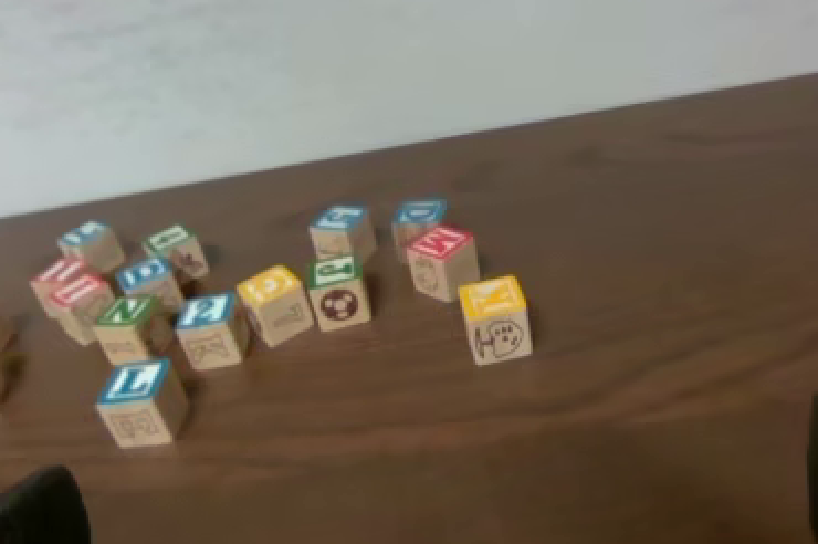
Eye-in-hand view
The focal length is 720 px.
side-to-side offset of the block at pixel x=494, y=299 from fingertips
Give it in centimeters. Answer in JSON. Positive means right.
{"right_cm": 3.2}
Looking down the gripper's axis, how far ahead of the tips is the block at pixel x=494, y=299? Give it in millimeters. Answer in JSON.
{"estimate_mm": 247}
